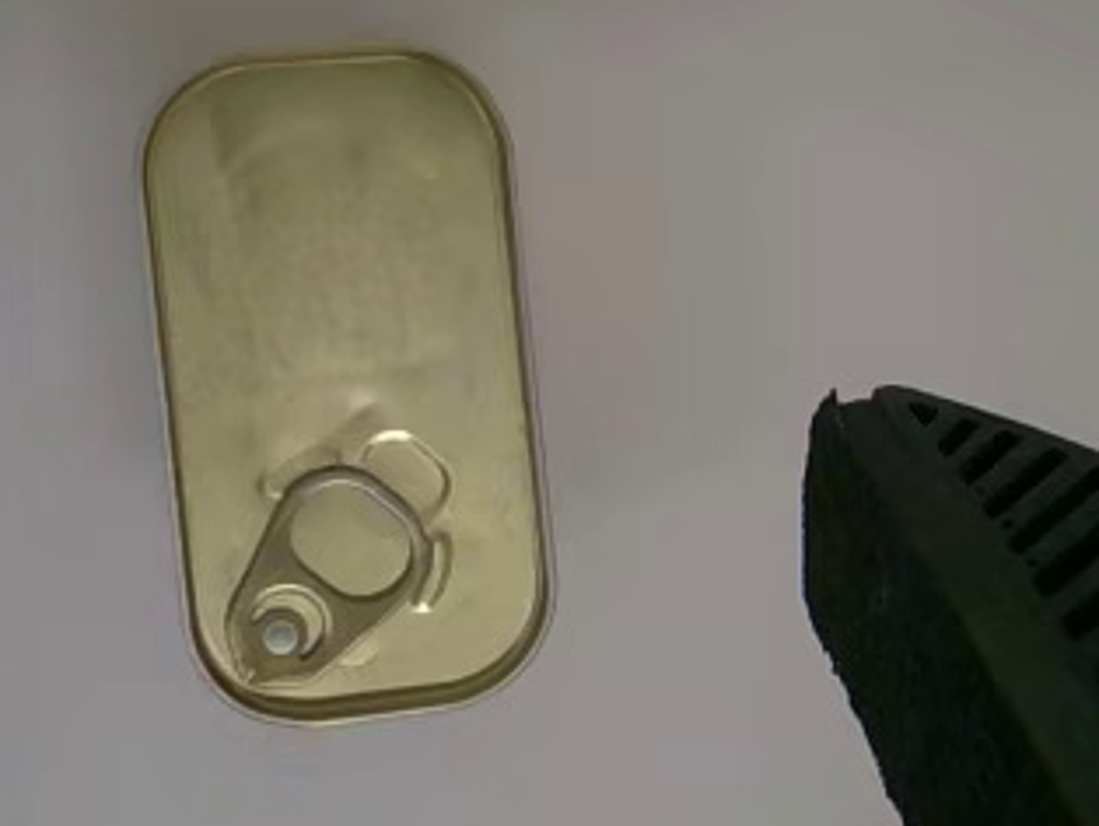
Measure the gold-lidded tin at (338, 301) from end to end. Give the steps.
Physical size ≈ 9.9 cm
Edge pixels: (315, 52), (377, 711)
Apparent size = sqrt((377 - 315)^2 + (711 - 52)^2) = 662 px
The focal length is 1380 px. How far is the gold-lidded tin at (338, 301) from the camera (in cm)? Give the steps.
Distance from the camera = focal length * physical size / apparent size = 1380 * 9.9 / 662 = 20.6 cm
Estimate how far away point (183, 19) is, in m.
0.25
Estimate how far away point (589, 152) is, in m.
0.26
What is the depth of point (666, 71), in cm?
26.4
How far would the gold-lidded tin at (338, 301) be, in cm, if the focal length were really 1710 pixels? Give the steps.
Distance from the camera = focal length * physical size / apparent size = 1710 * 9.9 / 662 = 25.6 cm
